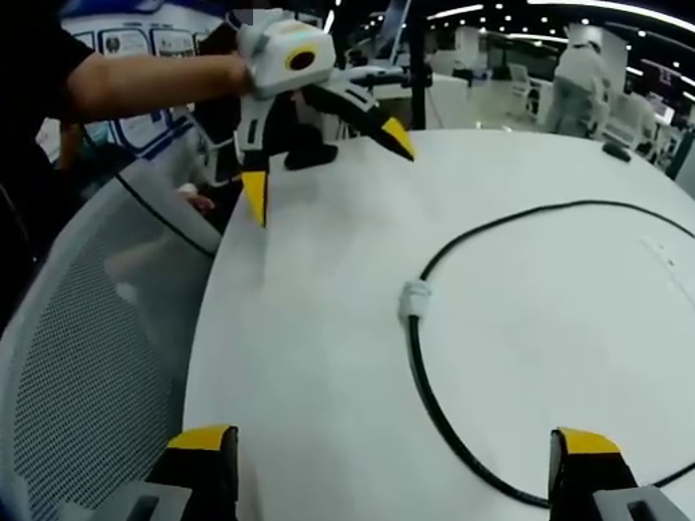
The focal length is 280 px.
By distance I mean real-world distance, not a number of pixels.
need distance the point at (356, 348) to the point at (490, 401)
10.4 cm
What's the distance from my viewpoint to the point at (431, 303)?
22.5 cm
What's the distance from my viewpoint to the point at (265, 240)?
33.0 cm
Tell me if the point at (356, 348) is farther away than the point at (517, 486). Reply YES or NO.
YES
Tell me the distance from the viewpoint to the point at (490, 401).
15.3 cm
